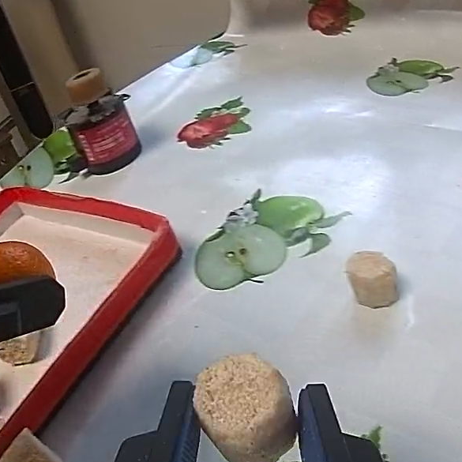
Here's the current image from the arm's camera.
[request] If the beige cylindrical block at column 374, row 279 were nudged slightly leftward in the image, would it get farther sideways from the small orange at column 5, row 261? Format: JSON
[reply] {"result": "no"}
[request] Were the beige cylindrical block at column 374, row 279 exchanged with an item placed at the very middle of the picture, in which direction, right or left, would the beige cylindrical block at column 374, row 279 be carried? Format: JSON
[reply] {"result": "left"}
